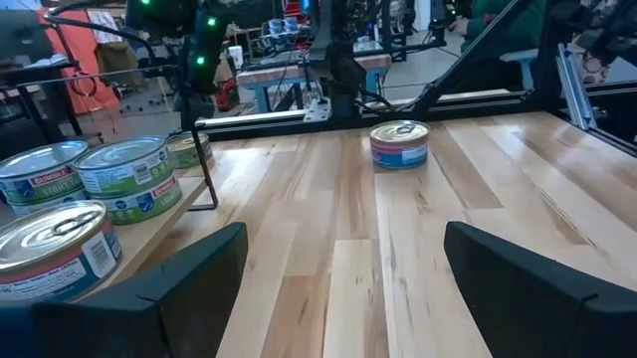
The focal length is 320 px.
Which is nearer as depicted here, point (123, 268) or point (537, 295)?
point (537, 295)

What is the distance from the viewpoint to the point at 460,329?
21.6 centimetres

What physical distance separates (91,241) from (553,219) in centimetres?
39.6

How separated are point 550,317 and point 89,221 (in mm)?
289

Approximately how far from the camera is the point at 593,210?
30.4 centimetres

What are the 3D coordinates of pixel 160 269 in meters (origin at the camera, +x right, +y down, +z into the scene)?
(-0.035, 0.019, 0.070)

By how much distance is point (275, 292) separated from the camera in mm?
271

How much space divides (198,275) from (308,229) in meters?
0.276

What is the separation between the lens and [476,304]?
0.090 meters

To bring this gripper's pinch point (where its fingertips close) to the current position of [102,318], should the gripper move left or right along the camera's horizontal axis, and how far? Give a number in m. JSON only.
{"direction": "left", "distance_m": 0.041}

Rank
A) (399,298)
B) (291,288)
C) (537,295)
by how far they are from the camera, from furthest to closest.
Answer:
(291,288)
(399,298)
(537,295)

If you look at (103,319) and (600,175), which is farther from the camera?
(600,175)

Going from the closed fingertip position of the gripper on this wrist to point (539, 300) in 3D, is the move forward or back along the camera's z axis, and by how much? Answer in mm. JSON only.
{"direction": "back", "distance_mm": 42}

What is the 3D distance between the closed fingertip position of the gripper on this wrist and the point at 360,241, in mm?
212

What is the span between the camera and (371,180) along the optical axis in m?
0.422

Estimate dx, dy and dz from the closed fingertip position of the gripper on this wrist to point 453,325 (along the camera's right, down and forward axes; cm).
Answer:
(8.1, 7.9, 11.0)

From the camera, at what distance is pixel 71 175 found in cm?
32.0

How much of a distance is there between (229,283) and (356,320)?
0.169 meters

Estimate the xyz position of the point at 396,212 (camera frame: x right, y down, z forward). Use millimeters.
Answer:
(82, 33, 351)

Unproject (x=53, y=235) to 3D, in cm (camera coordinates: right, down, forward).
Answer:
(-19.5, 3.9, 23.3)

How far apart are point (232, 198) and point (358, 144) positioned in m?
0.227

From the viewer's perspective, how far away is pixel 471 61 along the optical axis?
54.9 cm

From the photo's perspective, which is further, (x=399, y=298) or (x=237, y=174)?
(x=237, y=174)

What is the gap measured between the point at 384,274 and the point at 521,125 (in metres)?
0.399

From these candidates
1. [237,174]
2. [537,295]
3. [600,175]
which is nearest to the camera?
[537,295]

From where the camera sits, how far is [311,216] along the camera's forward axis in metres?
0.367

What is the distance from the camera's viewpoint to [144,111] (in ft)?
13.538
